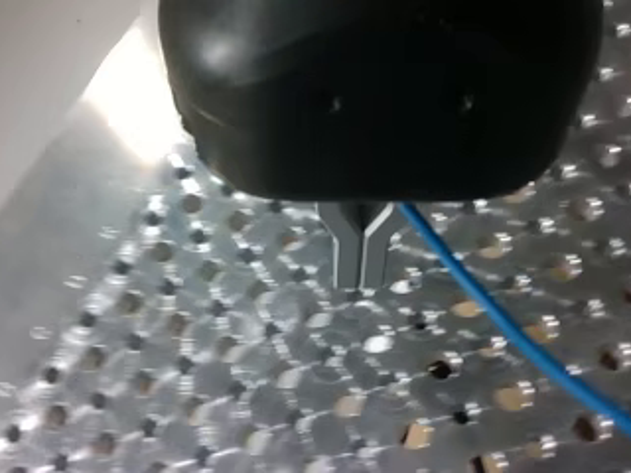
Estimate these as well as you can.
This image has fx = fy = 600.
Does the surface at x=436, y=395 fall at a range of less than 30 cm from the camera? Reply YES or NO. YES
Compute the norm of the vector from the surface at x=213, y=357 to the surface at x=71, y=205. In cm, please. Approximately 8 cm
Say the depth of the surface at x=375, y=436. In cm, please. Approximately 16 cm
